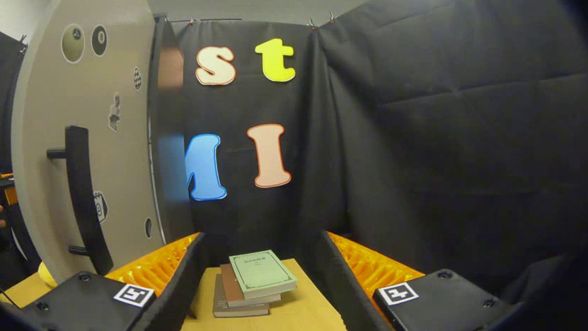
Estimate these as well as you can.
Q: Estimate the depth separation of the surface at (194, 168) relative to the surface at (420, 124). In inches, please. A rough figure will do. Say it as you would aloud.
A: five inches
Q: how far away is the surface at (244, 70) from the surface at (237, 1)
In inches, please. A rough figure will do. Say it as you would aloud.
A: twenty-one inches
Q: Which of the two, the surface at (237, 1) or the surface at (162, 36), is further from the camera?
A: the surface at (237, 1)
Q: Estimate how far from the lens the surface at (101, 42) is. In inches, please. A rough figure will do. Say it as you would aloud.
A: six inches
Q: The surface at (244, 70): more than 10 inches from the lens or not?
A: yes
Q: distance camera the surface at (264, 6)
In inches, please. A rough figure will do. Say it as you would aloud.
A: thirty-seven inches
